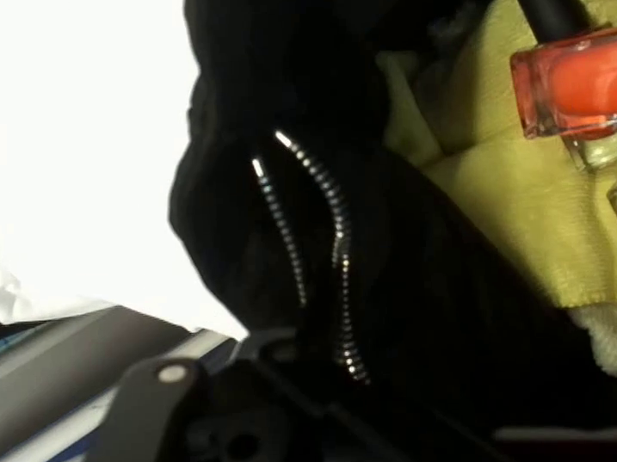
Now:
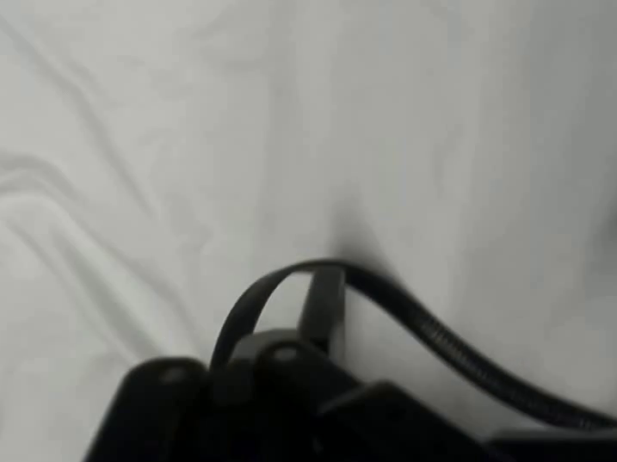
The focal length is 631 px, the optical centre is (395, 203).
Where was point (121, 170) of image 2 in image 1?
out of view
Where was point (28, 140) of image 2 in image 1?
out of view
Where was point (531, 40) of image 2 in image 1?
out of view
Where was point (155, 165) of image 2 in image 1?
out of view
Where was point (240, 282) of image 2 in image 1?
out of view
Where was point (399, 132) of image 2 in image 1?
out of view
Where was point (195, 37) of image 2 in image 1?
out of view
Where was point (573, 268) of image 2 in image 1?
out of view
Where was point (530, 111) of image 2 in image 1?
out of view
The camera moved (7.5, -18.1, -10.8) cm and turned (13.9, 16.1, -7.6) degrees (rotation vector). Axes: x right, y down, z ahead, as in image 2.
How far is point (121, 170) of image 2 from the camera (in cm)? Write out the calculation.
In image 1: out of view, so can't triangulate
Estimated depth ≈ 36.8 cm
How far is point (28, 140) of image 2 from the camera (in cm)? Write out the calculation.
In image 1: out of view, so can't triangulate
Estimated depth ≈ 38.2 cm
